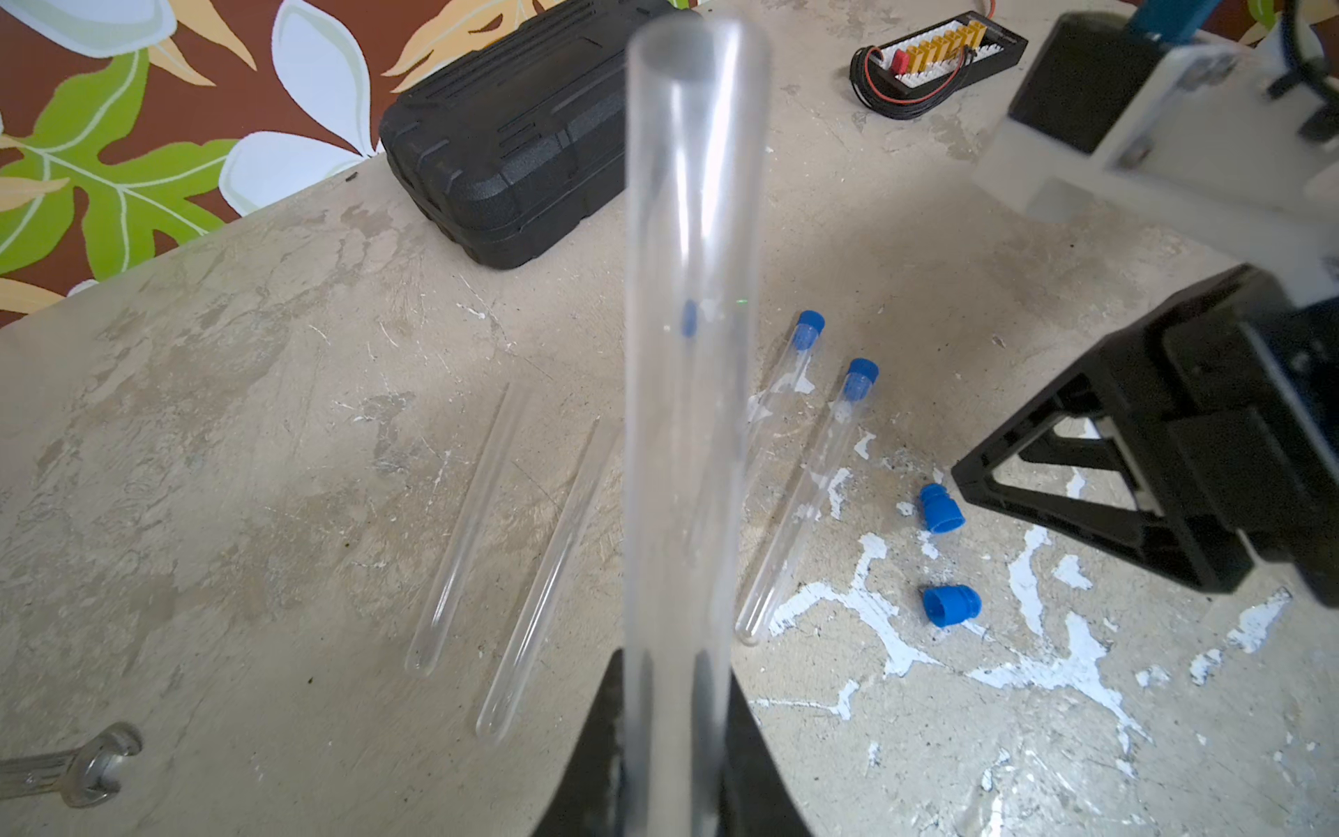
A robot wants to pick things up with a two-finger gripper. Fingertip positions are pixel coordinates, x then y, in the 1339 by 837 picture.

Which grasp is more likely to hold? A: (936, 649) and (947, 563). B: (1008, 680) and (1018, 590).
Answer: A

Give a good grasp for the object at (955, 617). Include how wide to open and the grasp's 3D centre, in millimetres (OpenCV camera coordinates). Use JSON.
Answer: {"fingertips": [[935, 564], [965, 653]], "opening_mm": 37, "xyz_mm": [132, 85, 220]}

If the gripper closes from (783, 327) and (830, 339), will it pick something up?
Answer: Yes

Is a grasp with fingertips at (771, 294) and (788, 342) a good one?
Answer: No

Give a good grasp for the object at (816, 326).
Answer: [[778, 326], [833, 349]]

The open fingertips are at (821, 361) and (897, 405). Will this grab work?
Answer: Yes

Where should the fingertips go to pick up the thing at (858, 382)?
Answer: [[828, 370], [886, 401]]

